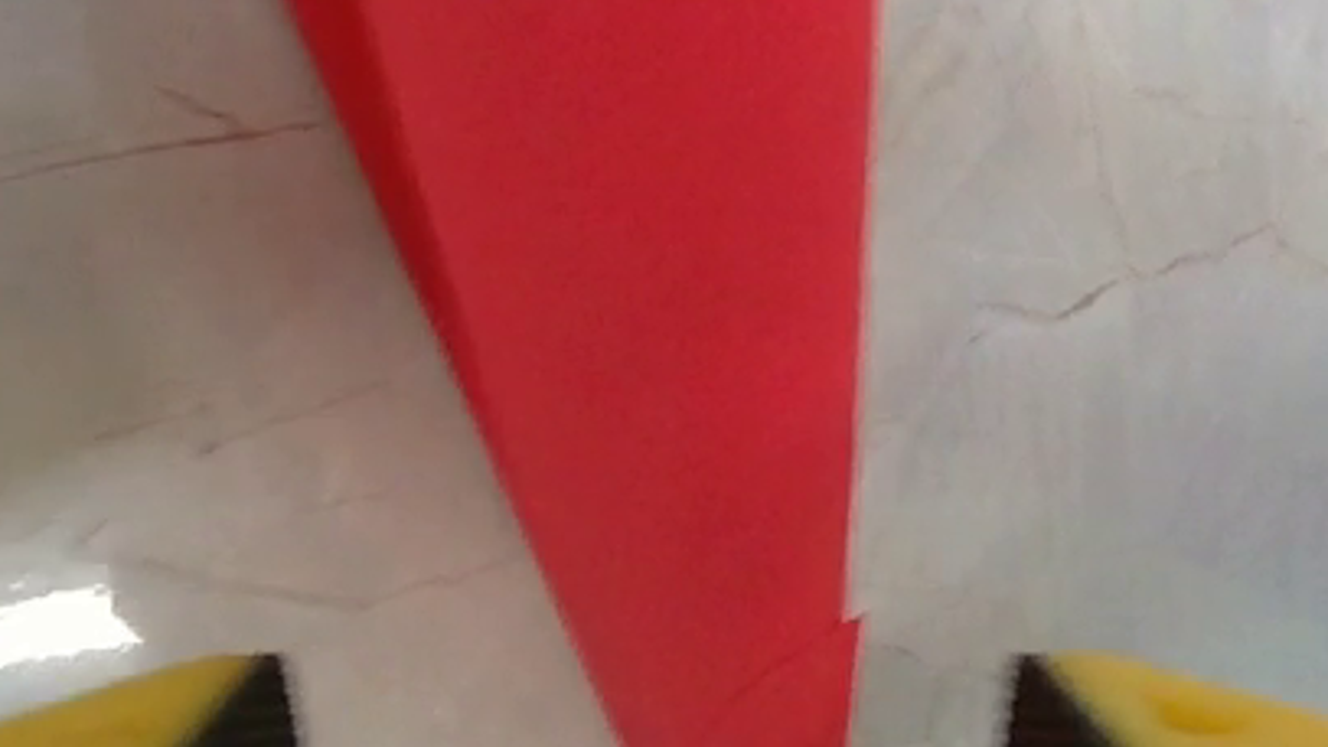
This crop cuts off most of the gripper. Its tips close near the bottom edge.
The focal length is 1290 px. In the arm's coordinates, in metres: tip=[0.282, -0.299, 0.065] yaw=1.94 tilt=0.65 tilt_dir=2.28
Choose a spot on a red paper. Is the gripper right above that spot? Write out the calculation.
Red paper: pixel (585, 27)
Spot straight below the gripper: (376, 494)
Offset right in the picture ≈ 0.024 m
Offset up in the picture ≈ 0.045 m
Picture right, in the arm's axes = (cos(yaw), sin(yaw)) = (cos(1.94), sin(1.94)) = (-0.361, 0.933)
Picture up, in the arm's axes = (-sin(yaw), cos(yaw)) = (-0.933, -0.361)
Move = offset right × picture right + offset up × picture up = 0.024 × (-0.361, 0.933) + 0.045 × (-0.933, -0.361) = (-0.051, 0.006) m
Goal = tip + move = (0.282, -0.299) + (-0.051, 0.006) = (0.231, -0.293) m
Distance to move = √((-0.051)² + 0.006²) = 0.051 m
Lined up (within 0.02 m)? 0.051 ≥ 0.02, so no
